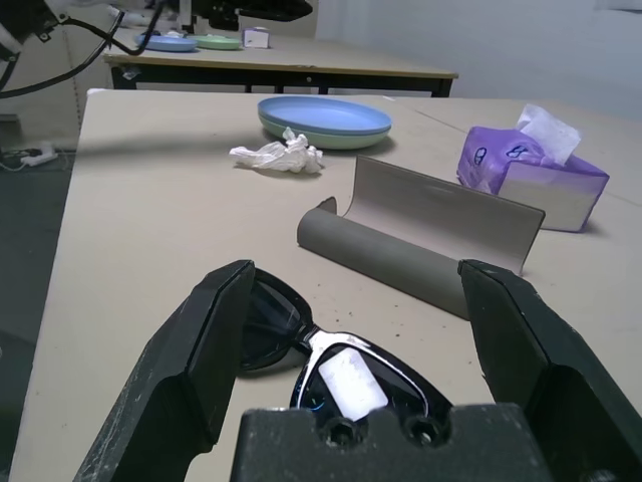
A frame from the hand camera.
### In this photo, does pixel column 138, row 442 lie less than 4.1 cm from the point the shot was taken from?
No

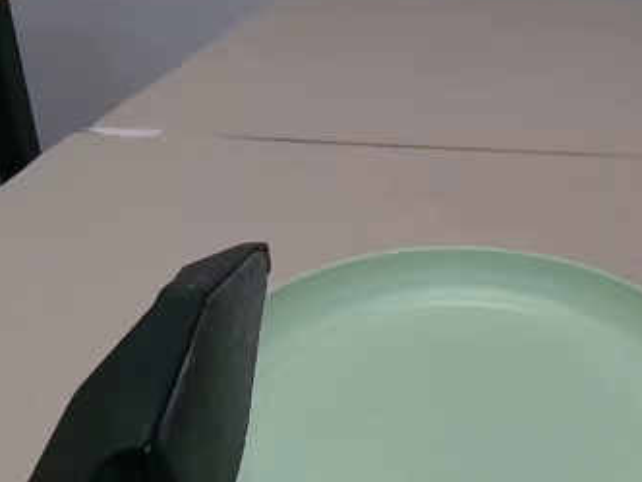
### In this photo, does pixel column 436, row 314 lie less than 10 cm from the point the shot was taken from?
No

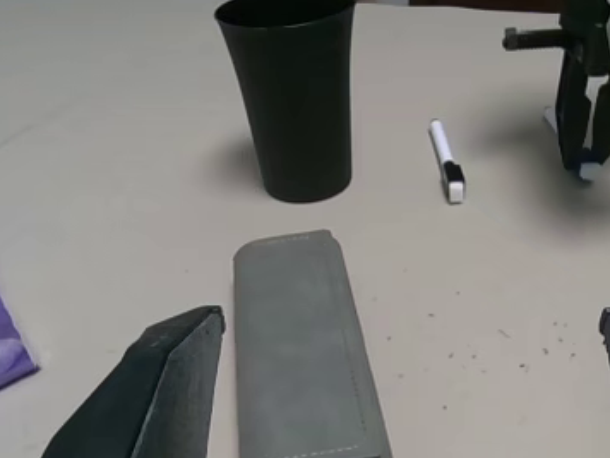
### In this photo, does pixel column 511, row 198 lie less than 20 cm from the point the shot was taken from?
No

